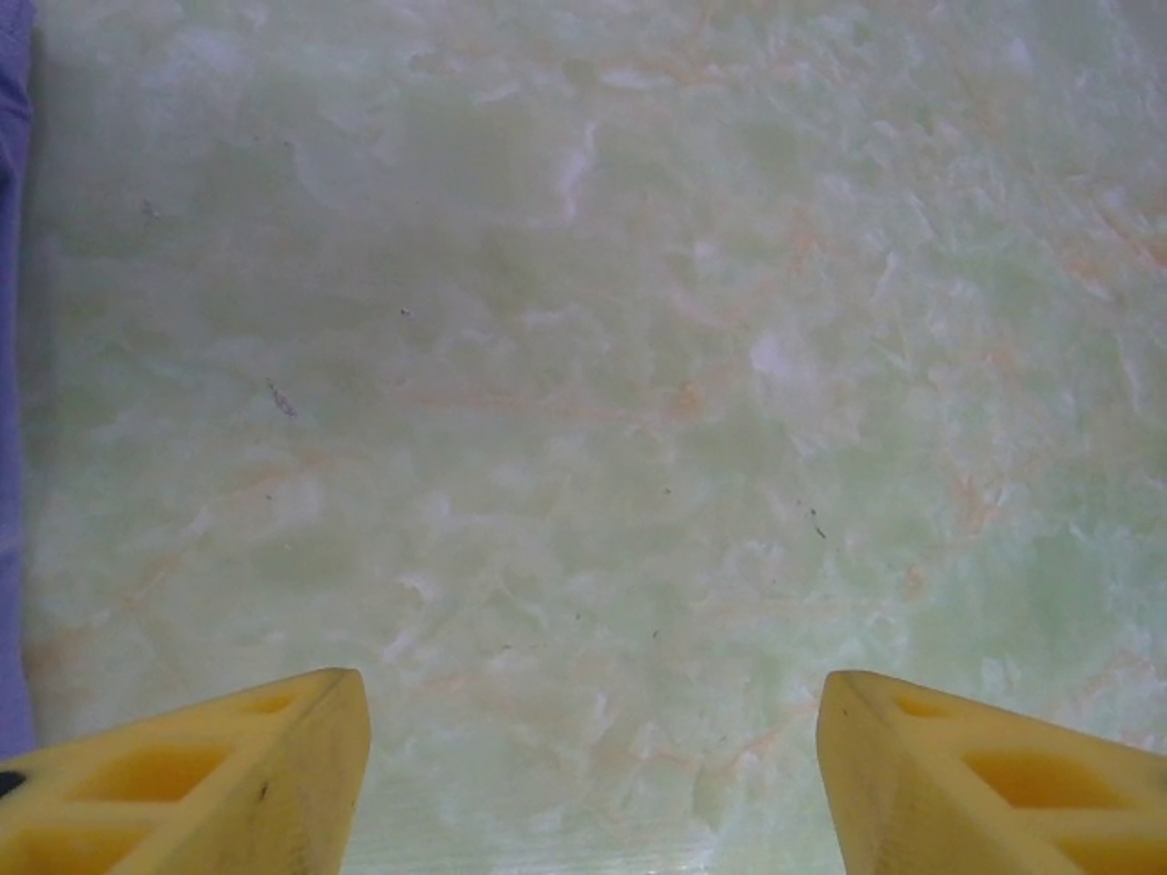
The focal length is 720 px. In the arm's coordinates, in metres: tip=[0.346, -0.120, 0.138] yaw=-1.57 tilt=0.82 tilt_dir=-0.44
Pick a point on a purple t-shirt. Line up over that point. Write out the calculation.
Purple t-shirt: pixel (10, 545)
Going straight down, the gripper lands at: (414, 621)
Gap right in the picture ≈ -0.094 m
Gap up in the picture ≈ 0.017 m
Picture right, in the arm's axes = (cos(yaw), sin(yaw)) = (cos(-1.57), sin(-1.57)) = (0.001, -1.000)
Picture up, in the arm's axes = (-sin(yaw), cos(yaw)) = (1.000, 0.001)
Move = gap right × picture right + gap up × picture up = -0.094 × (0.001, -1.000) + 0.017 × (1.000, 0.001) = (0.017, 0.094) m
Goal = tip + move = (0.346, -0.120) + (0.017, 0.094) = (0.363, -0.026) m
Distance to move = √(0.017² + 0.094²) = 0.096 m
Lined up before the move (within 0.02 m)? 0.096 ≥ 0.02, so no
